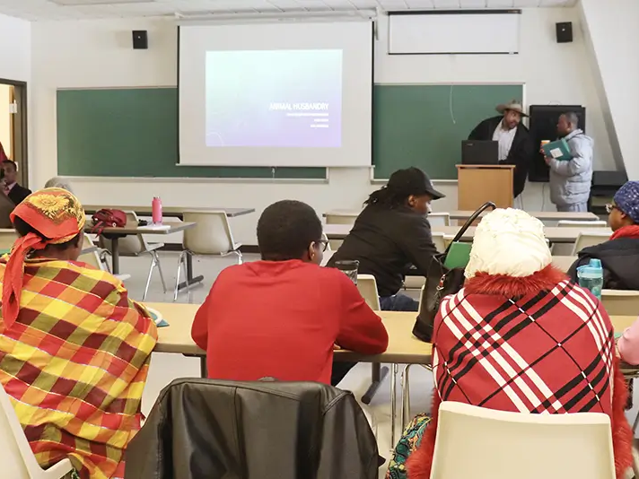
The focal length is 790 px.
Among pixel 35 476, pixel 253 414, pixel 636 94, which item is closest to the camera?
pixel 253 414

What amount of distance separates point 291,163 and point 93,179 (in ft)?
8.63

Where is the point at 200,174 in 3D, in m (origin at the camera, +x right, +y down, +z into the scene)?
(-1.45, -0.79, 9.69)

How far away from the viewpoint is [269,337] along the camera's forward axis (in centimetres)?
208

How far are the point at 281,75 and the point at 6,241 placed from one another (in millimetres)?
4575

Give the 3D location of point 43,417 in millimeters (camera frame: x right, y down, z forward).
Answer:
(-725, 468, 2105)

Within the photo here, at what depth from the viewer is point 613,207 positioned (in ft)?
10.6

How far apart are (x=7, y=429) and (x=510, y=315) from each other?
122 cm

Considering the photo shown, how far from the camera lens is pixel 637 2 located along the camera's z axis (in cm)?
797

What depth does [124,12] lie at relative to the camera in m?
9.32

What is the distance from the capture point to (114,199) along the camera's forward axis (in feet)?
32.9

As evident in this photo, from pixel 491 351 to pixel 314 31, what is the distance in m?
7.81

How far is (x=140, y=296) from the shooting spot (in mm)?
6738

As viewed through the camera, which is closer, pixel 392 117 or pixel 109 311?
pixel 109 311

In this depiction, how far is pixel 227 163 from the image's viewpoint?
31.2ft

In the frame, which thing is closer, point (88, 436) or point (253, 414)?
point (253, 414)

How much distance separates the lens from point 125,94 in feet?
32.2

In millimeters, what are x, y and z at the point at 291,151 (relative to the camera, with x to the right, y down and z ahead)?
(-331, -1039, 9288)

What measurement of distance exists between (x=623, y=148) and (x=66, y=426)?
729 centimetres

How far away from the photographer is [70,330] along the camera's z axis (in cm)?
216

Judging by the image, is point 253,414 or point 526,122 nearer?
point 253,414

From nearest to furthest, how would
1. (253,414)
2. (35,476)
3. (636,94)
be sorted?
(253,414), (35,476), (636,94)

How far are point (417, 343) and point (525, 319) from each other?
821mm
